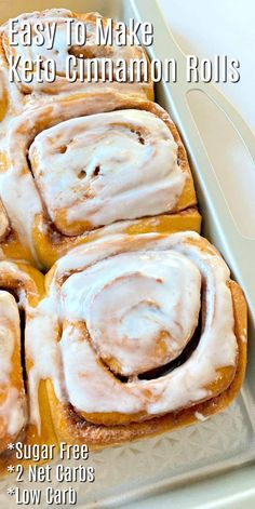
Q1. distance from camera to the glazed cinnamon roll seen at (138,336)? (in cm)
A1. 37.7 centimeters

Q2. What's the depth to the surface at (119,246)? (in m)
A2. 0.403 meters

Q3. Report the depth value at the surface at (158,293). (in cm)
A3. 38.4 centimeters

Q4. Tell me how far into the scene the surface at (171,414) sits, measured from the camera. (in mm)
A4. 378 millimeters

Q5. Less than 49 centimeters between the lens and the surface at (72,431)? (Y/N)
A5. Y

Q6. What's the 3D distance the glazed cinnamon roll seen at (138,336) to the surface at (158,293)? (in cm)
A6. 2.0 centimeters

